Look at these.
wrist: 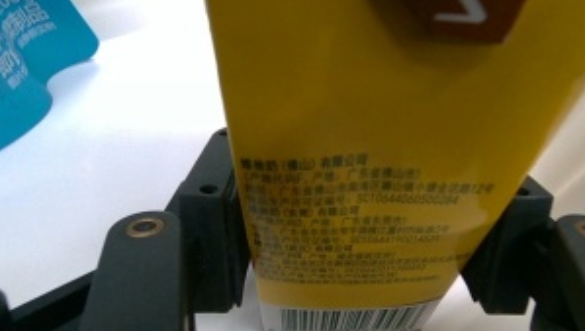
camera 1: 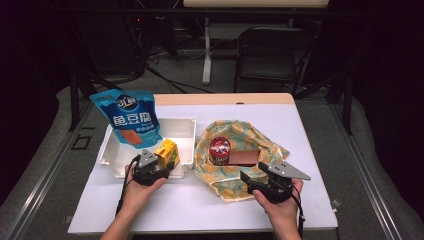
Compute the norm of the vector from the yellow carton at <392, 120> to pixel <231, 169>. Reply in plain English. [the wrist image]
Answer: I get 4.4 cm.
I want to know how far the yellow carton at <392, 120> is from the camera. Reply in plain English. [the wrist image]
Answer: Close to 4.9 cm.
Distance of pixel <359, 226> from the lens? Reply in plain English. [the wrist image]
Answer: 6.4 cm.
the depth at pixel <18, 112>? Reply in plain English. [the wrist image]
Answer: It's roughly 14.4 cm from the lens.
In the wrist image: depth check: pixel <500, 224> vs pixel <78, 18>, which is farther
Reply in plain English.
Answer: I'd go with pixel <78, 18>.
